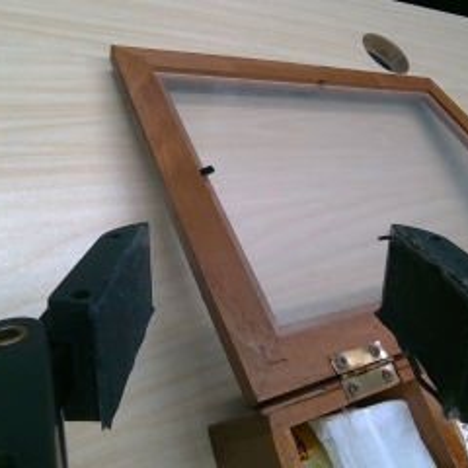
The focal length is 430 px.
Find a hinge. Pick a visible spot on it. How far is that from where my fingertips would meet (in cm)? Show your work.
Where the fingertips would meet: at (270, 262), depth ≈ 11.4 cm
Hinge: at (361, 365), depth ≈ 14.6 cm
Ahead = object depth − fingertip depth = 14.6 − 11.4 = 3.2 cm
Right of the fingertips ≈ 3.4 cm
Down from the fingertips ≈ 3.8 cm
Distance = √(ahead² + right² + down²) = √(3.2² + 3.4² + 3.8²) = 6.0 cm
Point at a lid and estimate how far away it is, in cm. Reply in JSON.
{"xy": [311, 155], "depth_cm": 26.6}
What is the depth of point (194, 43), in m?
0.274
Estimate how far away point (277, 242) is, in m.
0.222
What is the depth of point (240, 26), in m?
0.305
